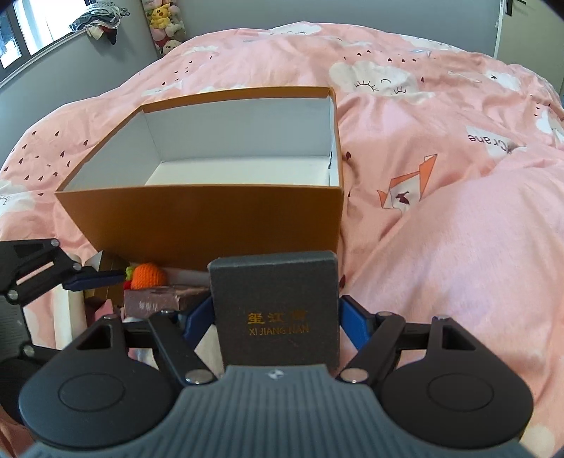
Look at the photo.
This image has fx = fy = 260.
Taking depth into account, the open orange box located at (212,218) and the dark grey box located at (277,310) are 4.3 in apart.
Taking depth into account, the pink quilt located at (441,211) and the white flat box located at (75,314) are 14.6 in apart.
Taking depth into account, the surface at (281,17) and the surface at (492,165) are 72.3 in apart.
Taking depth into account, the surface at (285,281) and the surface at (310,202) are 2.8 in apart.
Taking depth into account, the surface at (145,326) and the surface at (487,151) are 18.8 in apart.
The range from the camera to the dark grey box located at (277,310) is 5.0 in.
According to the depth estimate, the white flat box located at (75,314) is 8.2 in from the camera.
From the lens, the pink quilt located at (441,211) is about 7.8 in away.
